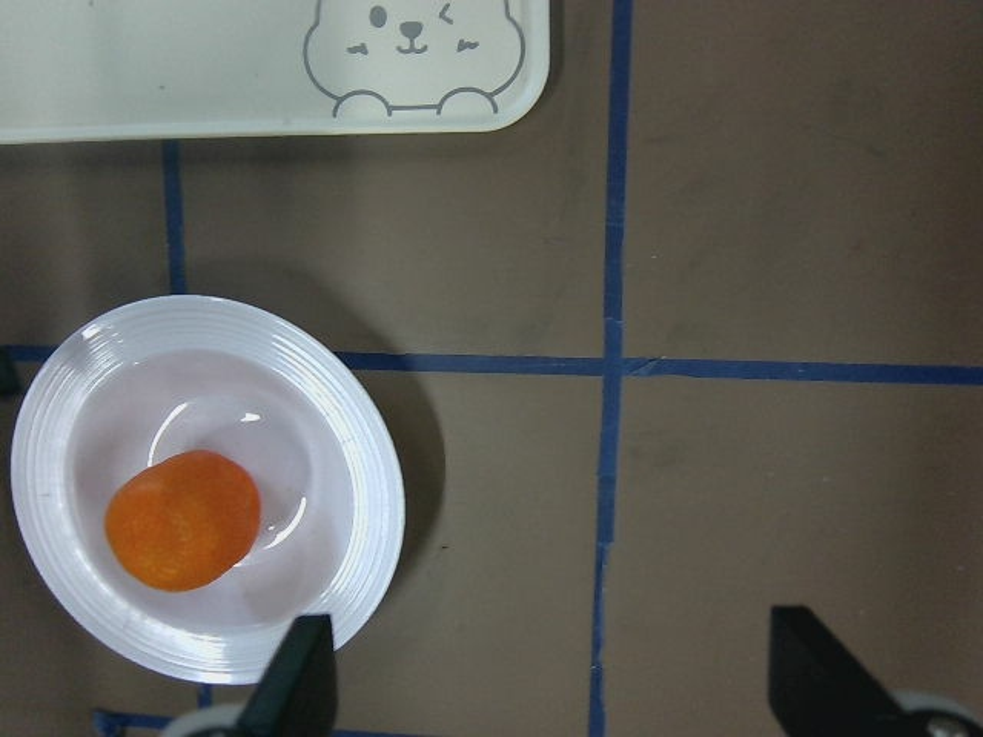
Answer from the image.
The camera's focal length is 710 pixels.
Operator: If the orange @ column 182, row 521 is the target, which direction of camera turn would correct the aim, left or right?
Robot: Left
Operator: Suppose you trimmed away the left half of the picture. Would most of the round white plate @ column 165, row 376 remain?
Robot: No
